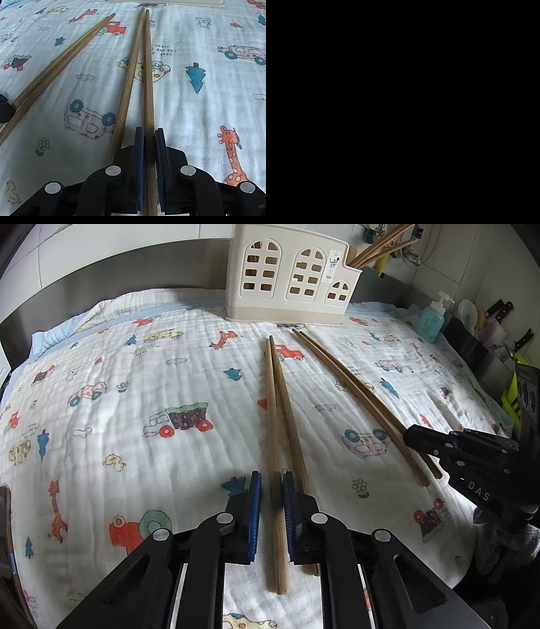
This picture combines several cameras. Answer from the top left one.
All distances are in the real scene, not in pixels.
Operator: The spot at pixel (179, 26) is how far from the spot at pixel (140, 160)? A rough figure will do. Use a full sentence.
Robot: The spot at pixel (179, 26) lies at a distance from the spot at pixel (140, 160) of about 0.18 m.
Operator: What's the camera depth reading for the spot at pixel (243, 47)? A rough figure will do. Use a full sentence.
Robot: The image puts the spot at pixel (243, 47) at a depth of 0.17 m.
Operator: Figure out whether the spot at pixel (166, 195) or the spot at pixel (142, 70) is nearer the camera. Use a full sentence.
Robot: Comparing the spot at pixel (142, 70) with the spot at pixel (166, 195), the nearer to the camera is the spot at pixel (166, 195).
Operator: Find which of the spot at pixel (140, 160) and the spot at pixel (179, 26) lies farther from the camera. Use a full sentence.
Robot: In this photo, of the spot at pixel (140, 160) and the spot at pixel (179, 26), the more distant one is the spot at pixel (179, 26).
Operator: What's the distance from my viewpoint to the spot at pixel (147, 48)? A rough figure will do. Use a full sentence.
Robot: The image puts the spot at pixel (147, 48) at a depth of 0.19 m.
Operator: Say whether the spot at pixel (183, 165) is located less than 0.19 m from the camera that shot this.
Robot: yes
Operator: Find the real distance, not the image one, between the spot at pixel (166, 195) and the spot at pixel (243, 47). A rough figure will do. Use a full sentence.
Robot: distance from the spot at pixel (166, 195) to the spot at pixel (243, 47) is roughly 0.18 m
